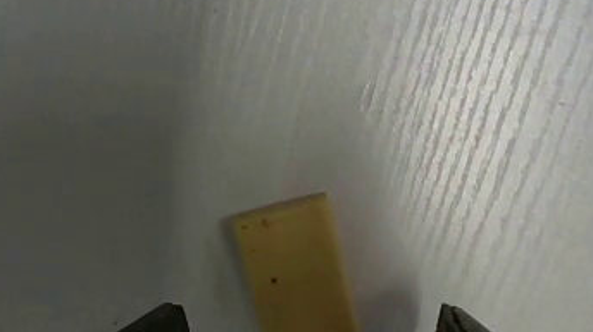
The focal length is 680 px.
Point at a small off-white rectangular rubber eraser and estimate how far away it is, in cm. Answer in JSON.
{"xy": [290, 245], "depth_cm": 14.8}
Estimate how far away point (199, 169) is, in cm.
15.4
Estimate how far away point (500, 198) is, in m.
0.16
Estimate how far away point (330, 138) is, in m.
0.15
